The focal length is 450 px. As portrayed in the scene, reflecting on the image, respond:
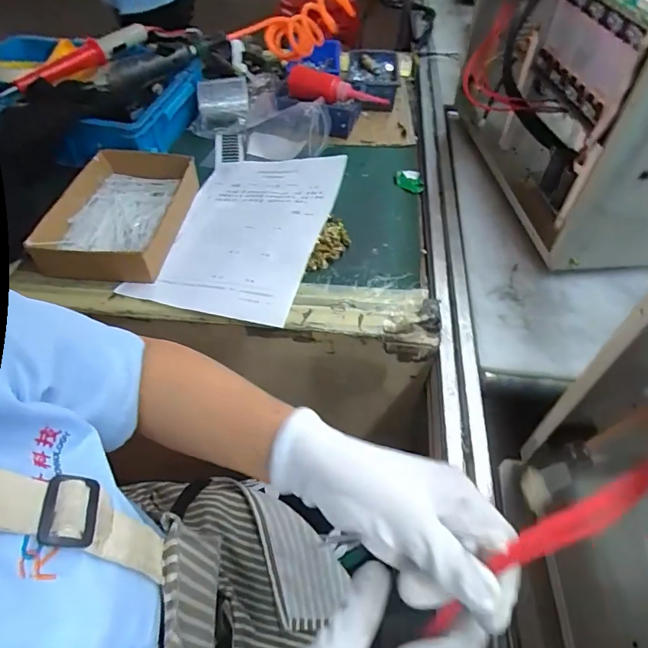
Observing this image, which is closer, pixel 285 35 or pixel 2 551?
pixel 2 551

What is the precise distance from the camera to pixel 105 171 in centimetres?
65.1

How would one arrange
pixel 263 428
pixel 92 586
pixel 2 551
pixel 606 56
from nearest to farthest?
1. pixel 2 551
2. pixel 92 586
3. pixel 263 428
4. pixel 606 56

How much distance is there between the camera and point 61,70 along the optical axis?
2.550 ft

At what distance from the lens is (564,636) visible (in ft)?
1.076

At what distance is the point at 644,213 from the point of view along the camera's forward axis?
19.80 inches

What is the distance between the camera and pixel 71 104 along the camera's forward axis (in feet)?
2.226

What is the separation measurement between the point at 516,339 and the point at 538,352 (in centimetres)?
2.8

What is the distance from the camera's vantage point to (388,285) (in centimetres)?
54.9

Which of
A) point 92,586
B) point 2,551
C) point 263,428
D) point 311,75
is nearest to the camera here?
point 2,551

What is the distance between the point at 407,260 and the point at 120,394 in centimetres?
37.5

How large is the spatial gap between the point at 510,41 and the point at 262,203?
0.404 m

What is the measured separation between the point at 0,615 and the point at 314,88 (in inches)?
30.77

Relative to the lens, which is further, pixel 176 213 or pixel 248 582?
pixel 176 213

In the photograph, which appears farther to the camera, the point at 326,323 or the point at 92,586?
the point at 326,323

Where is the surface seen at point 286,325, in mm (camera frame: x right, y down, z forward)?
(-42, 2, 506)

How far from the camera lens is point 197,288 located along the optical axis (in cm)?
53.1

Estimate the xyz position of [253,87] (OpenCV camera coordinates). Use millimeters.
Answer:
(-136, -458, 879)

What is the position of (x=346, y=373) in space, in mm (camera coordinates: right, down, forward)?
(28, 61, 563)

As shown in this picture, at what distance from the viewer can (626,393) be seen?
352mm

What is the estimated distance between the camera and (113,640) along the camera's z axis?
23.4 cm

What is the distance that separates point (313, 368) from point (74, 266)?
0.309m

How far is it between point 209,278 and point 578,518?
0.432 meters
